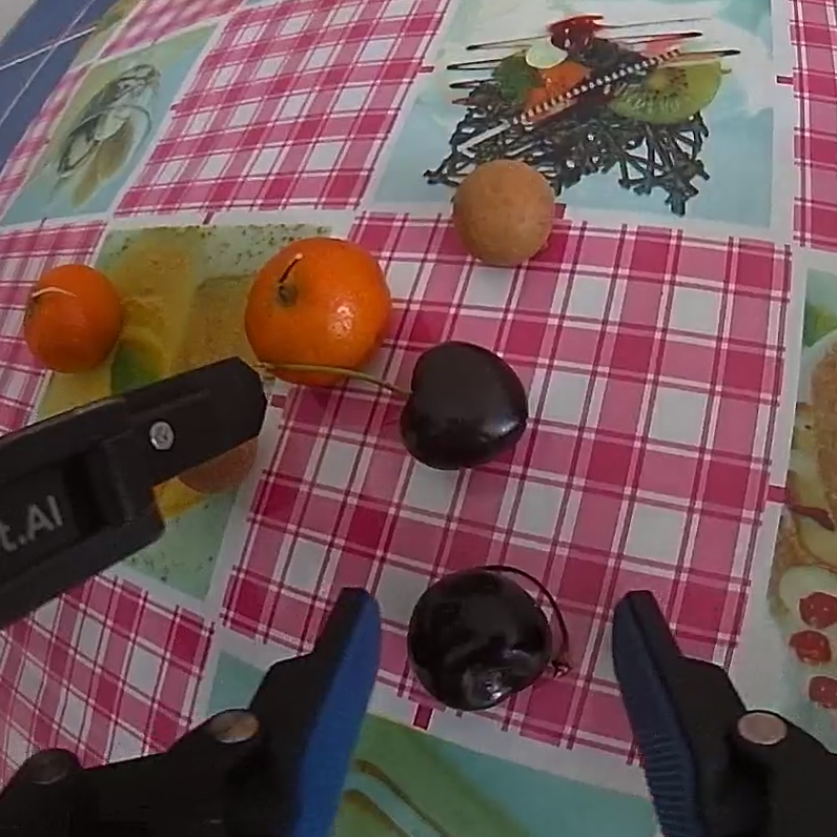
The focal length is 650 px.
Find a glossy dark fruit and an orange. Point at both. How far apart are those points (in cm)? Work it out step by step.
Glossy dark fruit: at (468, 407), depth ≈ 13.3 cm
Orange: at (70, 322), depth ≈ 17.6 cm
Difference in the image plane ≈ 13.5 cm
Depth difference = 17.6 − 13.3 = 4.3 cm
Distance = √(difference in the image plane² + depth difference²) = √(13.5² + 4.3²) = 14.2 cm
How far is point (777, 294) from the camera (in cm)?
14.1
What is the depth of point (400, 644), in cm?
14.0
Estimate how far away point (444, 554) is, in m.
0.14
